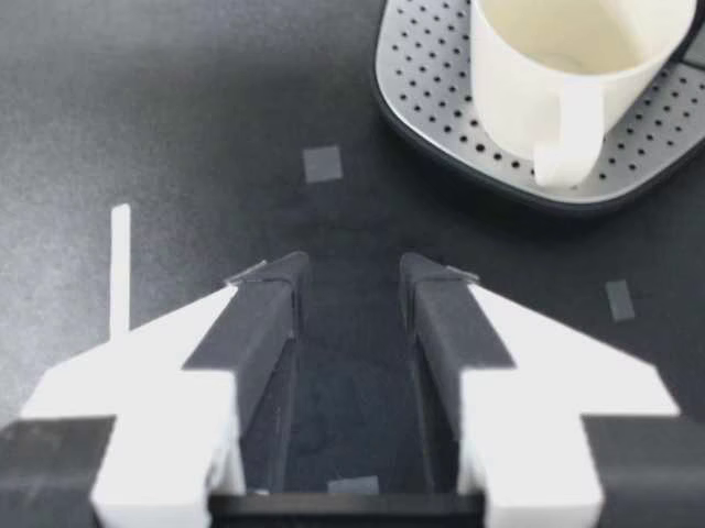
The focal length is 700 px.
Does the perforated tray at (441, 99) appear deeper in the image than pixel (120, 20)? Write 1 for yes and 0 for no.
0
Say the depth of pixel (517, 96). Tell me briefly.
The distance from the camera to pixel (517, 96) is 274 millimeters.
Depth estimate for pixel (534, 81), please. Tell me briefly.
Pixel (534, 81) is at a depth of 256 millimeters.
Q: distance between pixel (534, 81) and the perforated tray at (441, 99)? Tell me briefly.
The straight-line distance between pixel (534, 81) and the perforated tray at (441, 99) is 84 millimeters.
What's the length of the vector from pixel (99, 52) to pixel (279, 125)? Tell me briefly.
The 3D distance between pixel (99, 52) and pixel (279, 125) comes to 117 millimeters.
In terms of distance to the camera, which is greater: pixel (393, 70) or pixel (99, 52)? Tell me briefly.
Seen from the camera, of pixel (393, 70) and pixel (99, 52) the further one is pixel (99, 52).
